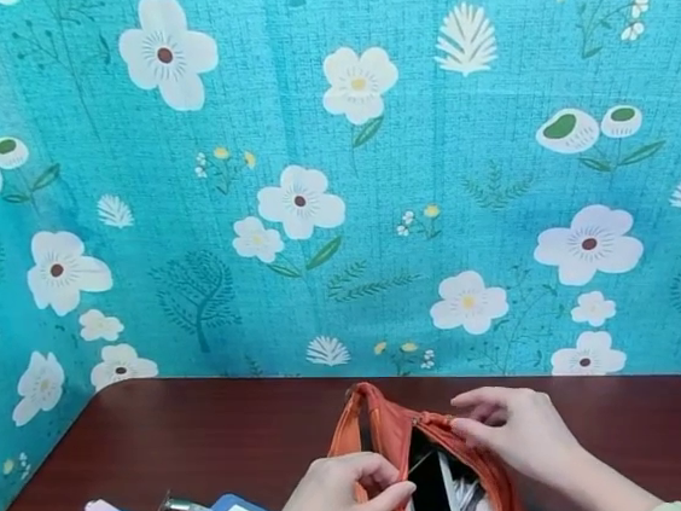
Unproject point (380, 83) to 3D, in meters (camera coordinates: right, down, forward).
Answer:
(0.038, -0.174, 0.550)

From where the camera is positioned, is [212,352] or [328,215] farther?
[212,352]

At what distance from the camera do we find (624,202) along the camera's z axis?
0.60m

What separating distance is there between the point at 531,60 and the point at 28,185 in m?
0.54

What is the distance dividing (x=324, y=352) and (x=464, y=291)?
0.20m

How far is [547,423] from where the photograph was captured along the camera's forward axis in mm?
441

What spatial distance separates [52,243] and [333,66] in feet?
1.29

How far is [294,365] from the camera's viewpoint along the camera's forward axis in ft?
2.51

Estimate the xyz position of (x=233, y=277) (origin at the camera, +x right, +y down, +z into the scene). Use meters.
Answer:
(-0.126, 0.030, 0.692)

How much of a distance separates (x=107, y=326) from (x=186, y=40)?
40.3 centimetres

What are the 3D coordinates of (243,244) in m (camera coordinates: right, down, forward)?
(-0.108, -0.013, 0.660)

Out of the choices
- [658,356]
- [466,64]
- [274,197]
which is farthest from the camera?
[658,356]

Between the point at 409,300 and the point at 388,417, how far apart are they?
0.19 metres

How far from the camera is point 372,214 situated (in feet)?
2.04

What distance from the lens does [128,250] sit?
0.70 m

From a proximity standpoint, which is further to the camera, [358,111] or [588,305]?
[588,305]

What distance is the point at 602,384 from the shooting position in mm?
705

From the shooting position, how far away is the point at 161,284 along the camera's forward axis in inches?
28.25

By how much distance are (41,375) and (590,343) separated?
647 millimetres

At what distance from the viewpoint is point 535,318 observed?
0.70m

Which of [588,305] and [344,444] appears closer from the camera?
[344,444]

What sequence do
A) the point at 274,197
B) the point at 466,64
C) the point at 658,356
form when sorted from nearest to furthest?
the point at 466,64
the point at 274,197
the point at 658,356

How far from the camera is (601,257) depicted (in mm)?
644
